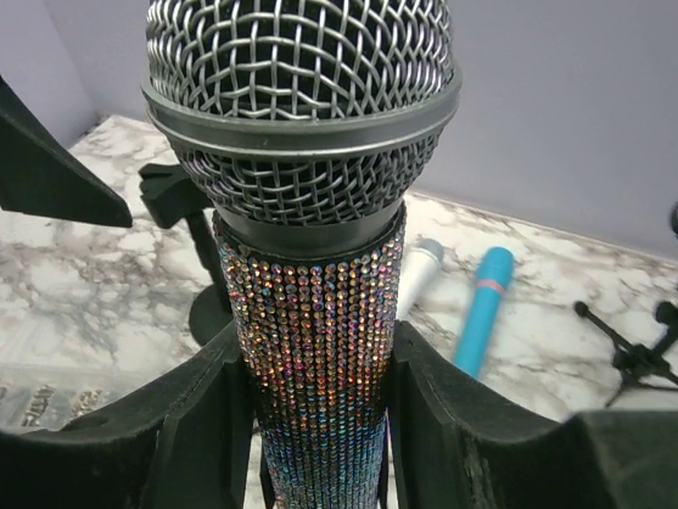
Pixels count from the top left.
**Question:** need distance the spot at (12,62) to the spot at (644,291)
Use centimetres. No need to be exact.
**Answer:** 101

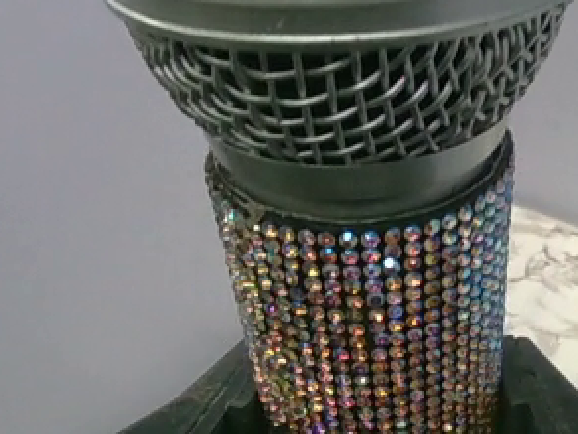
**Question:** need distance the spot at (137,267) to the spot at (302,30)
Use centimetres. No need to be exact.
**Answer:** 74

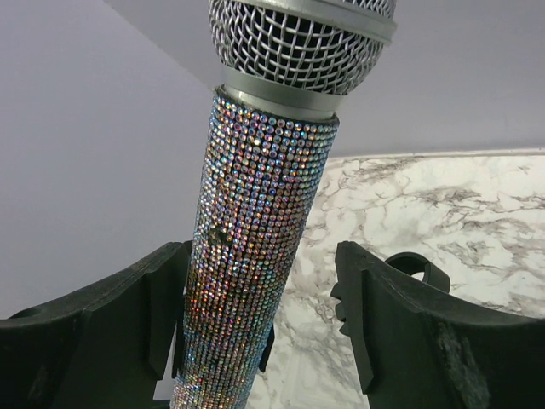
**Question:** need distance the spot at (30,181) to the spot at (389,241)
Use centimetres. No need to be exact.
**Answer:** 62

